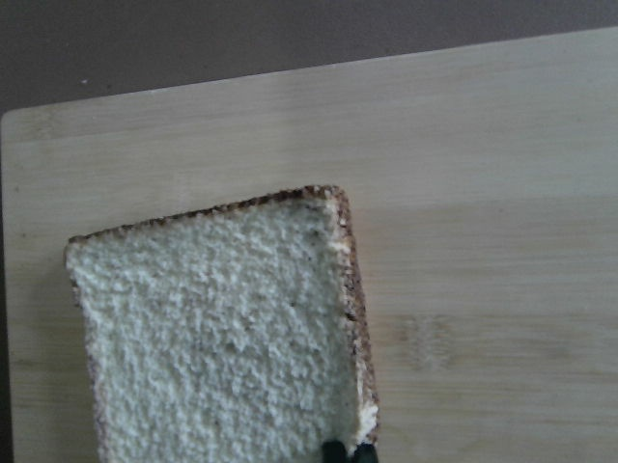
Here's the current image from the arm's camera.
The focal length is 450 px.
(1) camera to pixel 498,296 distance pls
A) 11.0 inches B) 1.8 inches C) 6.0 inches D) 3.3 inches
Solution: C
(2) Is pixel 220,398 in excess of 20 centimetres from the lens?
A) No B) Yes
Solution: A
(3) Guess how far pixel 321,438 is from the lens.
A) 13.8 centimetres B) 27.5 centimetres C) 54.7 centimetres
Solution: A
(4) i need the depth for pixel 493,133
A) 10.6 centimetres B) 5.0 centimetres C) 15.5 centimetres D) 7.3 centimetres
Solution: C
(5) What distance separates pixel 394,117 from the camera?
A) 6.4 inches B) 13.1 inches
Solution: A
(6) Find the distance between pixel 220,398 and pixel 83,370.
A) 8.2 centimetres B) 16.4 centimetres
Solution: A
